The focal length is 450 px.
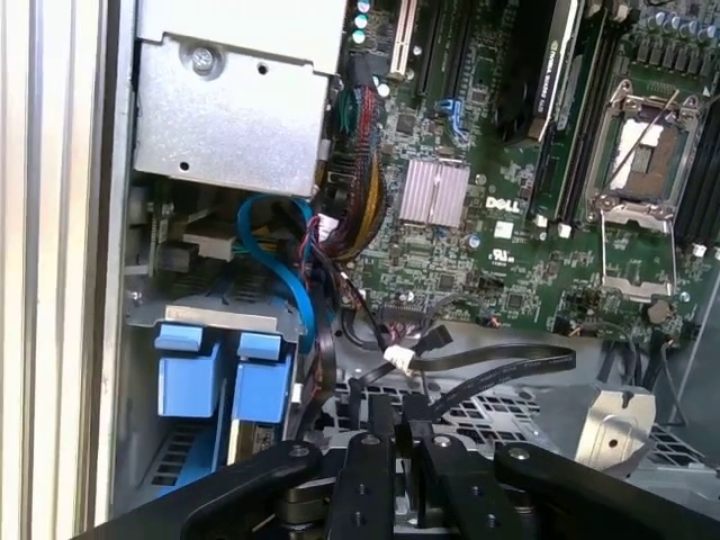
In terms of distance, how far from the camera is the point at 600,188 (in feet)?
1.075

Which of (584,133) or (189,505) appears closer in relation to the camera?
(189,505)

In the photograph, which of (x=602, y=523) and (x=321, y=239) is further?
(x=321, y=239)

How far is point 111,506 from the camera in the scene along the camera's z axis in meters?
0.184

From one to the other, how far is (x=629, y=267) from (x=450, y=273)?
0.482 ft

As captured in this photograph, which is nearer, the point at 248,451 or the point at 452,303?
the point at 248,451

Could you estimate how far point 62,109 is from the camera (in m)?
0.138

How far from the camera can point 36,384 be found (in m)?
0.156

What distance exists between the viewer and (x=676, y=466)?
306mm

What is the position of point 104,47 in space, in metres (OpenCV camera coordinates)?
(-0.080, -0.071, 0.138)

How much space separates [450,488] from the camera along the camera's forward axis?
95mm

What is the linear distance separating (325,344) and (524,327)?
0.194 meters

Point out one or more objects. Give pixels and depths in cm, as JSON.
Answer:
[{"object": "white plug", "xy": [399, 358], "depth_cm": 20.7}]

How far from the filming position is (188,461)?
25.9cm

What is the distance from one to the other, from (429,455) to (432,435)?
1.2cm

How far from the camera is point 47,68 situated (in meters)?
0.134

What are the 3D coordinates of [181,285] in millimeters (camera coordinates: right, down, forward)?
(-83, 5, 206)

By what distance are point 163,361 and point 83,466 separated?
0.161ft
